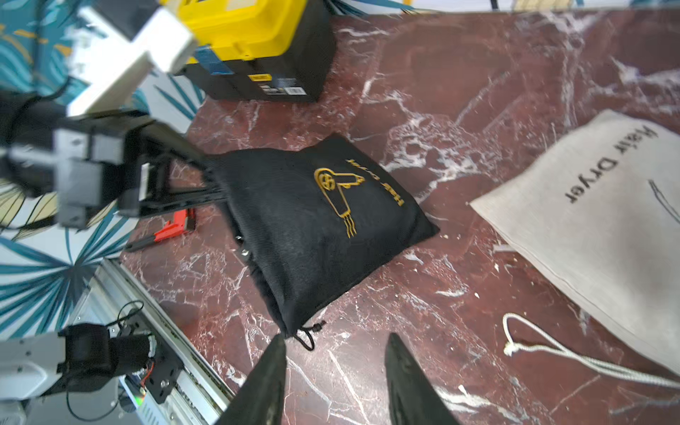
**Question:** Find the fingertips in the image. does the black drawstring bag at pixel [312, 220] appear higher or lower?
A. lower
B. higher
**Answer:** B. higher

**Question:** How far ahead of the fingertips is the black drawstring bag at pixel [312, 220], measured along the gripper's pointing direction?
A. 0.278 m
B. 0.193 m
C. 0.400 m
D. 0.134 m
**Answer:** D. 0.134 m

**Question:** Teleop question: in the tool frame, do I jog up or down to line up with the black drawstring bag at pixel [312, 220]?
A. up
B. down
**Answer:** B. down

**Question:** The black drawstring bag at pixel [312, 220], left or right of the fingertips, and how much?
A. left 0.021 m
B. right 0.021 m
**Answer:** A. left 0.021 m

